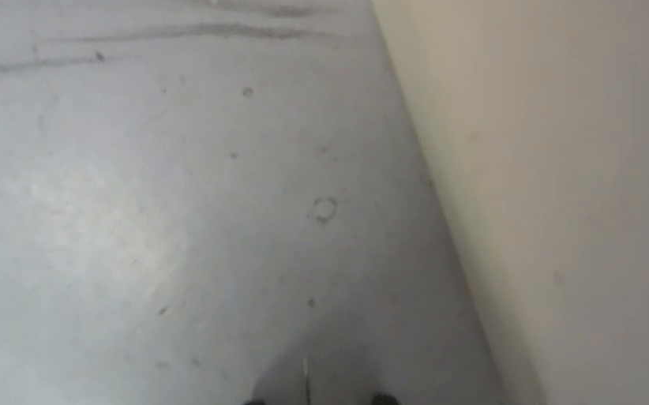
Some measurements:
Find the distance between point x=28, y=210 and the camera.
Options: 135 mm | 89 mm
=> 89 mm
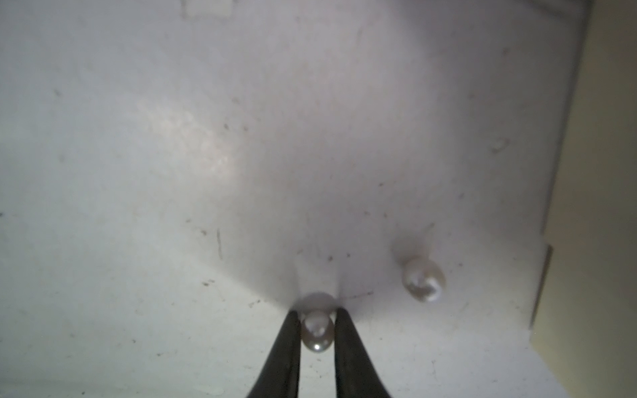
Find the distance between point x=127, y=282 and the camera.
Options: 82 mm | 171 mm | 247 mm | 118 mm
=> 82 mm
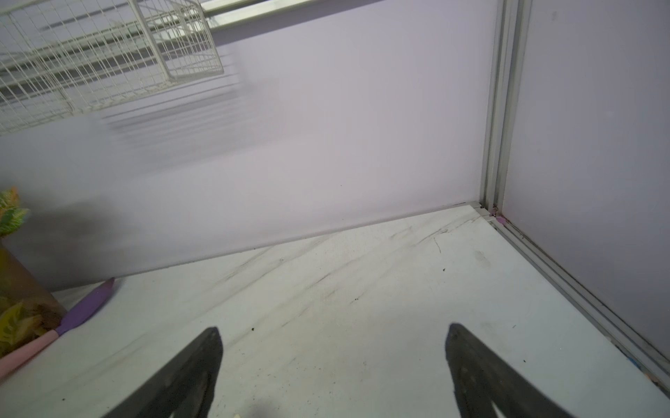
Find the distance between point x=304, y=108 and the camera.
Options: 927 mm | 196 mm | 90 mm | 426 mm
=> 426 mm
